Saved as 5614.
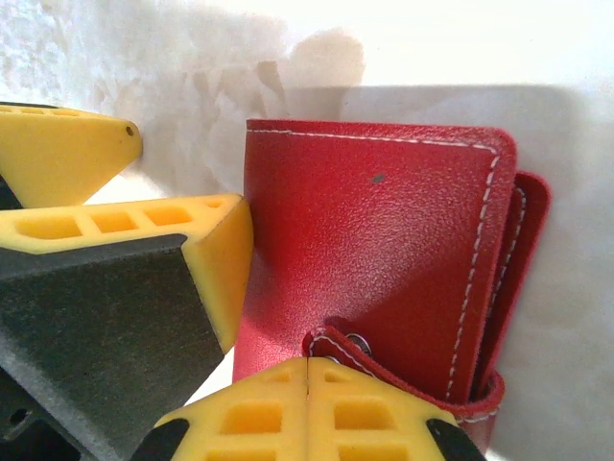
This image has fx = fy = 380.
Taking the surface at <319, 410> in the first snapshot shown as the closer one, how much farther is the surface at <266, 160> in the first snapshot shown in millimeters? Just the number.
36

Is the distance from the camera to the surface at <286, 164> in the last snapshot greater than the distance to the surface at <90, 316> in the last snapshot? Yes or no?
yes

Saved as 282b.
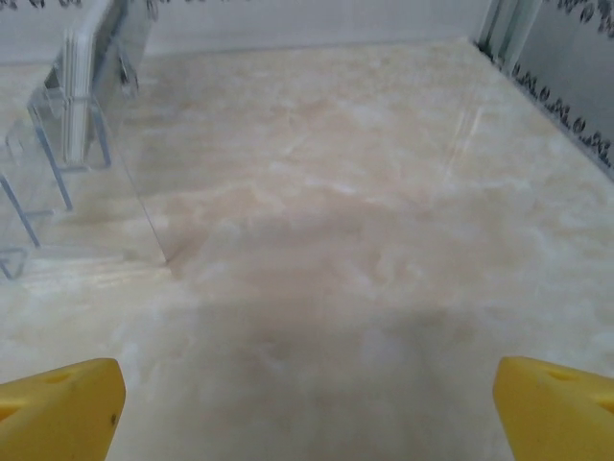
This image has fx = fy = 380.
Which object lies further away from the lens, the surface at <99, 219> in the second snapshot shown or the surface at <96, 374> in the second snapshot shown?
surface at <99, 219> in the second snapshot shown

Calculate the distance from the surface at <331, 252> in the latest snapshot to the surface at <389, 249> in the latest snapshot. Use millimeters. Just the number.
33

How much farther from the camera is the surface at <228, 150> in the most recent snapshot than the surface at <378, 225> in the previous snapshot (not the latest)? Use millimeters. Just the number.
190

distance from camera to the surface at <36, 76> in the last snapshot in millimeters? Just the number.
340

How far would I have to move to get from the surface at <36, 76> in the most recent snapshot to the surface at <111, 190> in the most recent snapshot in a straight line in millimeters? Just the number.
196

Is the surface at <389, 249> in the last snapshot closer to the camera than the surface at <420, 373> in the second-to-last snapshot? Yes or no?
no

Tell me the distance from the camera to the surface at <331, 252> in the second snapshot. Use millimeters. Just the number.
210

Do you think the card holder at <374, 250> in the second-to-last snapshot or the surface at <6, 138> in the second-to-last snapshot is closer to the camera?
card holder at <374, 250> in the second-to-last snapshot

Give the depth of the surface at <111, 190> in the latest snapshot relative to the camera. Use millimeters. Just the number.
240

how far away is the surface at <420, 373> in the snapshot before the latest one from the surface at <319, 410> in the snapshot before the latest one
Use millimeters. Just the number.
24

